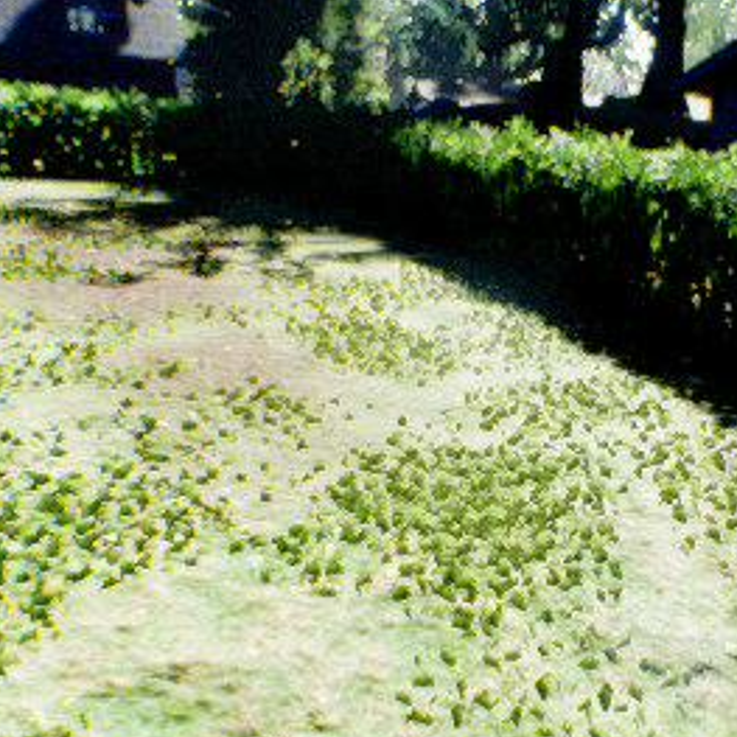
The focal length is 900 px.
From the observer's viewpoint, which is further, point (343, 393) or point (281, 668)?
point (343, 393)

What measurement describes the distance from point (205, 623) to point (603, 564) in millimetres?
2537

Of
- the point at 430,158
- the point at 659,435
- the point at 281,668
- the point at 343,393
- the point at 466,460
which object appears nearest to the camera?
the point at 281,668

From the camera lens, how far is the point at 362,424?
8.17 m

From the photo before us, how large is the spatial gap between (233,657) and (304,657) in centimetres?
35

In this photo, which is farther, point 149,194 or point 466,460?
point 149,194

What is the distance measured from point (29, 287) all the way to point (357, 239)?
722cm

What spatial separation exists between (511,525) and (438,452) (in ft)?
4.74

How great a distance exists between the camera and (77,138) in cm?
2883

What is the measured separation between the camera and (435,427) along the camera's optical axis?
8.10m

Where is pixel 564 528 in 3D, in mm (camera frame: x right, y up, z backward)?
(1365, -1115, -6027)

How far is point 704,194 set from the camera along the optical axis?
10778 millimetres

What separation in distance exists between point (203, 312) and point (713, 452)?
7.38m

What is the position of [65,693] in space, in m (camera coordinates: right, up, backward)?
(-1.40, -1.58, -4.62)

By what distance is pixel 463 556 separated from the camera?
5653mm

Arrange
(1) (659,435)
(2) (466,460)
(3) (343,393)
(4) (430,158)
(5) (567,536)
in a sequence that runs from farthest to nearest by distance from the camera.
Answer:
(4) (430,158) → (3) (343,393) → (1) (659,435) → (2) (466,460) → (5) (567,536)

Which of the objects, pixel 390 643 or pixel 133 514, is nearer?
pixel 390 643

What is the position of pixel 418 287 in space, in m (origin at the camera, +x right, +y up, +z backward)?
(0.90, 1.23, -14.57)

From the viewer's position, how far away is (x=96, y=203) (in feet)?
73.8

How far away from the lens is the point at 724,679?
196 inches

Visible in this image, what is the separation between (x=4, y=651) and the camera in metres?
4.89

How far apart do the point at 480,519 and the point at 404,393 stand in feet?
10.1

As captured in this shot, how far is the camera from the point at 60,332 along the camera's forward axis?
465 inches
